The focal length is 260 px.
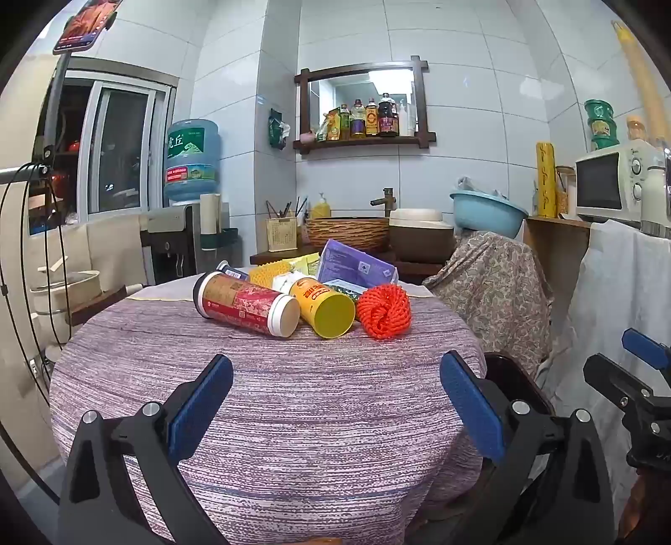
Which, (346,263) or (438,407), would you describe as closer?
(438,407)

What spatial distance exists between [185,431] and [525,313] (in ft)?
3.40

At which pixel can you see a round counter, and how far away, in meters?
[269, 403], 0.239 meters

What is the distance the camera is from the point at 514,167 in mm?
1018

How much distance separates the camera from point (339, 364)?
12.36 inches

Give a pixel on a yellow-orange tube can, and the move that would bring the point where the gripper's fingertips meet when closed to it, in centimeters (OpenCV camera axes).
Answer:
[323,308], offset (-1.8, 0.4, 23.1)

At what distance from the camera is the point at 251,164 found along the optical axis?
3.450ft

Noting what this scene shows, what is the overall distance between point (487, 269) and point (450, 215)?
1.715 ft

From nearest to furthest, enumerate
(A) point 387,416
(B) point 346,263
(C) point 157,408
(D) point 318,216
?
(C) point 157,408
(A) point 387,416
(B) point 346,263
(D) point 318,216

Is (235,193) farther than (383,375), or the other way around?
(235,193)

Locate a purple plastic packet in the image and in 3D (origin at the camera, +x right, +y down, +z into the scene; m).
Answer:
(357, 262), at (0.039, -0.036, 0.491)

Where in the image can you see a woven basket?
[348, 233]

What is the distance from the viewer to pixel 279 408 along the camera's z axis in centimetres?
23.2

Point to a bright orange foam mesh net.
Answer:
[384, 310]

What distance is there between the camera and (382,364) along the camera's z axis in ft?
1.02

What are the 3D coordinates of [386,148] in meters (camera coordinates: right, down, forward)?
(0.265, -0.703, 1.220)

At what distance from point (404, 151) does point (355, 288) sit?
106.3cm

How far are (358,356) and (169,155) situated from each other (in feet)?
3.85

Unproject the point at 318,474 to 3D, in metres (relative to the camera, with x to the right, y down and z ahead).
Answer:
(-0.014, 0.150, 0.158)

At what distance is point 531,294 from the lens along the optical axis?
75.0 centimetres

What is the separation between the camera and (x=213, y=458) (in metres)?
0.16

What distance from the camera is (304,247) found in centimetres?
125.2

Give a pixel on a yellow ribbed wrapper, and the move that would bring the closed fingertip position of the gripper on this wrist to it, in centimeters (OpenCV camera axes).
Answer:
(269, 275), offset (-15.6, -4.9, 45.6)
